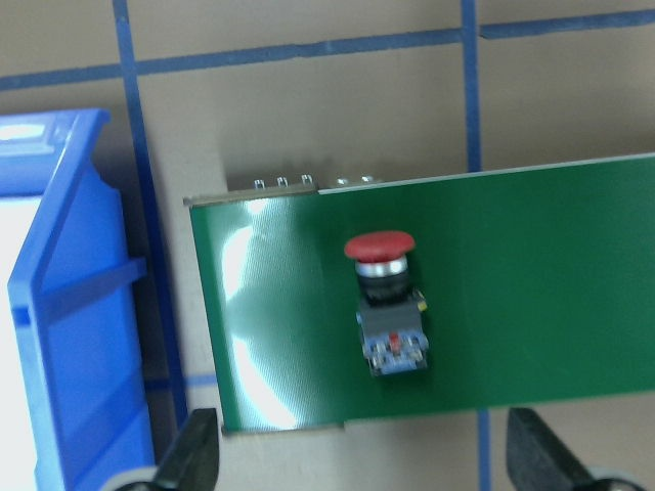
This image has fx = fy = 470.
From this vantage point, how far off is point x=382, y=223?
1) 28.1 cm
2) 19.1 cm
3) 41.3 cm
1
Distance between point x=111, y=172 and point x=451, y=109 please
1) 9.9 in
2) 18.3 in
1
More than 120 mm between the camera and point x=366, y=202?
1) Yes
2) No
1
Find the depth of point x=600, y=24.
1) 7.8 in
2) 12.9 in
2
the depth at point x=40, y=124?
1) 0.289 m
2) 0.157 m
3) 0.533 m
1
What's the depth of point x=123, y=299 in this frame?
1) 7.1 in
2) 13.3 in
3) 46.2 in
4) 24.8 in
2
